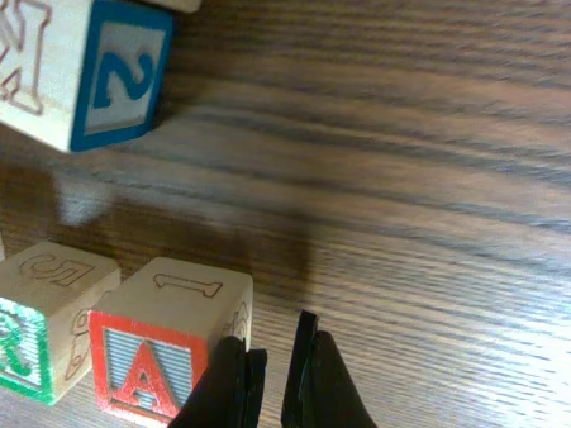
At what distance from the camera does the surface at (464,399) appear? About 11cm from the camera.
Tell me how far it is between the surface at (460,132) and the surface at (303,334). approx 5cm
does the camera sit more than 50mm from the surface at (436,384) Yes
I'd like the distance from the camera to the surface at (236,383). The surface at (236,383) sits about 7cm away.
